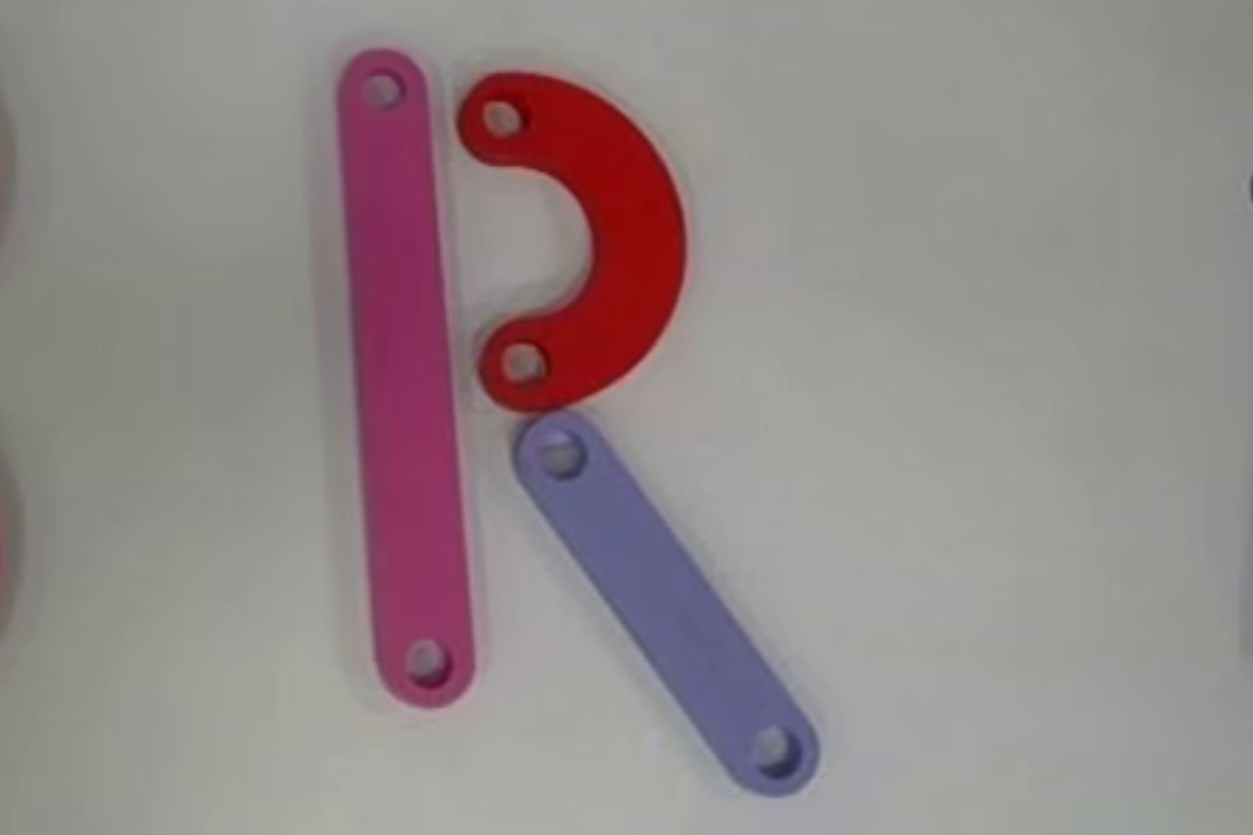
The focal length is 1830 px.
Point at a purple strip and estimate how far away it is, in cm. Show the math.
Position in the image: (661, 599)
Opposite edges: (534, 421), (799, 790)
Size in the image = √((799 − 534)² + (790 − 421)²) = 454 px
Actual size ≈ 8.9 cm
Depth = focal length × actual size ÷ size in the image = 1830 × 8.9 ÷ 454 = 35.9 cm
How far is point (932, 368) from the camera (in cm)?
38.0
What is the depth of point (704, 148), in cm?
38.2
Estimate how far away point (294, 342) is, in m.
0.360
